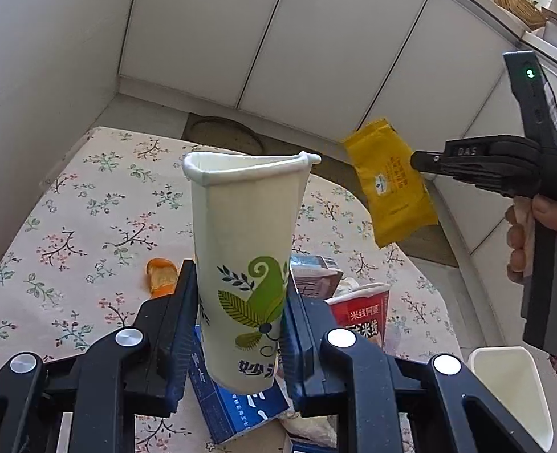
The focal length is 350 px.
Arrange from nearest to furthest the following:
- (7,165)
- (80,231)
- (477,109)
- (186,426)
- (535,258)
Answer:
(535,258)
(186,426)
(80,231)
(7,165)
(477,109)

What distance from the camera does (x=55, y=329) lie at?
27.1 cm

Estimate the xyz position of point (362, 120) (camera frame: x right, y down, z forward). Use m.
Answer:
(0.283, -0.344, 1.105)

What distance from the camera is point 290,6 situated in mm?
830

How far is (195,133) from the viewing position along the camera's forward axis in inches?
40.59

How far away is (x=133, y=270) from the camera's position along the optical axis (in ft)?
1.168

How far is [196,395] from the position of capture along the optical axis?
0.967ft

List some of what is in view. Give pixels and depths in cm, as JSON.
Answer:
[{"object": "flowered tablecloth", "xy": [77, 235], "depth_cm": 35.1}, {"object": "paper cup", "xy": [247, 264], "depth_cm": 9.3}]

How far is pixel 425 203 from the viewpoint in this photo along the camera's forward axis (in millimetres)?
308

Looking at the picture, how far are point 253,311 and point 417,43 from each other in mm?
1084

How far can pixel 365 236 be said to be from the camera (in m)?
0.565

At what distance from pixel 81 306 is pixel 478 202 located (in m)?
1.143

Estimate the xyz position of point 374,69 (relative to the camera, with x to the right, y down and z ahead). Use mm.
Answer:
(307, -469, 975)

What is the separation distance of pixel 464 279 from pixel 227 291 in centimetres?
118.6

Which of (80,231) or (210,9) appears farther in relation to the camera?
(210,9)

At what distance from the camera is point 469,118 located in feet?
3.604

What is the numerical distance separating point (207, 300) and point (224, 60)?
984 mm

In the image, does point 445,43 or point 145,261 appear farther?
point 445,43
